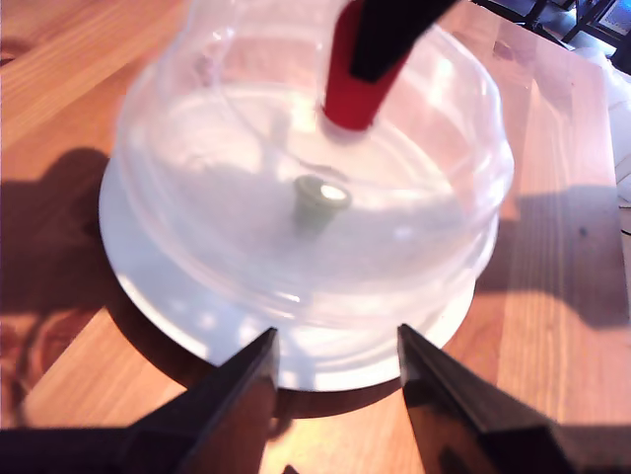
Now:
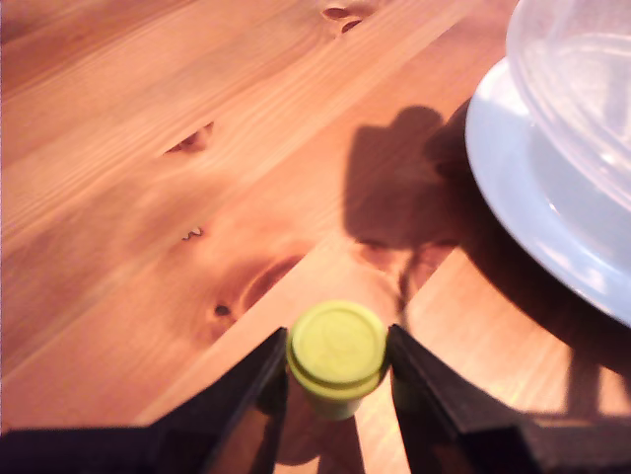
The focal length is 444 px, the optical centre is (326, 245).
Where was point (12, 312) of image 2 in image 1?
out of view
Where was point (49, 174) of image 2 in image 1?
out of view
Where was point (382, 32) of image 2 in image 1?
[41, 70]
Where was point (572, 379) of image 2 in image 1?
hidden
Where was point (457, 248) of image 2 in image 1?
[99, 313]
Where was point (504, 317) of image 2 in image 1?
[139, 382]
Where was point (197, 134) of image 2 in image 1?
out of view
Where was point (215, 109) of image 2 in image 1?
out of view
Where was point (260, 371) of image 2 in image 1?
on the gripper
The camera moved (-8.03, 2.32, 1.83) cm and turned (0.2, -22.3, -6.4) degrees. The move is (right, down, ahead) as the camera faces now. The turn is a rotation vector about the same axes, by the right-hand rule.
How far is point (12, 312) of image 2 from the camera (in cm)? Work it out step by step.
Same point in image 1: out of view, so can't triangulate
Depth ≈ 17.7 cm
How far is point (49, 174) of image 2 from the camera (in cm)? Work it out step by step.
Same point in image 1: out of view, so can't triangulate
Depth ≈ 21.6 cm
